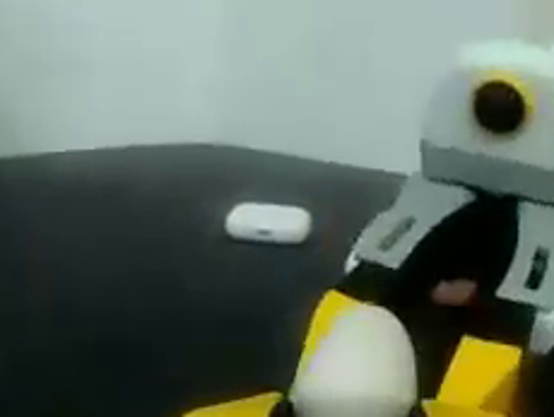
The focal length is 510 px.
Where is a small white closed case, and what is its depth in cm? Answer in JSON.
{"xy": [268, 220], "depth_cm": 35.2}
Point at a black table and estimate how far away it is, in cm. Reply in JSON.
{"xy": [46, 273], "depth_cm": 23.7}
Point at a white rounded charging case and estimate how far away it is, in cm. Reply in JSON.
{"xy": [355, 406], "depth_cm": 11.1}
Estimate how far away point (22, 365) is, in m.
0.15
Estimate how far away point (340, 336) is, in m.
0.13
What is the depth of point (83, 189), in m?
0.43
